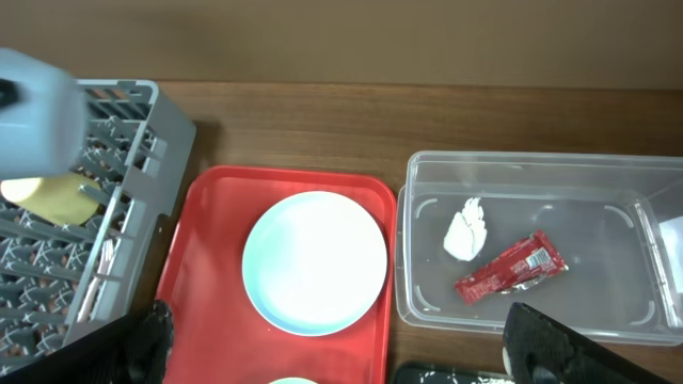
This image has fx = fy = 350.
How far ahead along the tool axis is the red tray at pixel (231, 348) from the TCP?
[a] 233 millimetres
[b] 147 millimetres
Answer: [a]
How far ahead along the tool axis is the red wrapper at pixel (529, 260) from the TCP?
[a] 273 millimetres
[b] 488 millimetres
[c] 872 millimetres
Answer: [a]
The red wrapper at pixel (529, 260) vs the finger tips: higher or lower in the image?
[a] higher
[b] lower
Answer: [a]
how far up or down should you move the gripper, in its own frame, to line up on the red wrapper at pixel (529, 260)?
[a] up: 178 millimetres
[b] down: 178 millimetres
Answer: [b]
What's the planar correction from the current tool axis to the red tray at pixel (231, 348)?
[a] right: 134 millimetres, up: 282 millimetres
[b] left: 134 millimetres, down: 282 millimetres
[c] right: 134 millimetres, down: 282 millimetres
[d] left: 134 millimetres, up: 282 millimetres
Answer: [b]
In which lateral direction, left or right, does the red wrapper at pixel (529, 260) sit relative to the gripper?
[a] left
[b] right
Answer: [b]
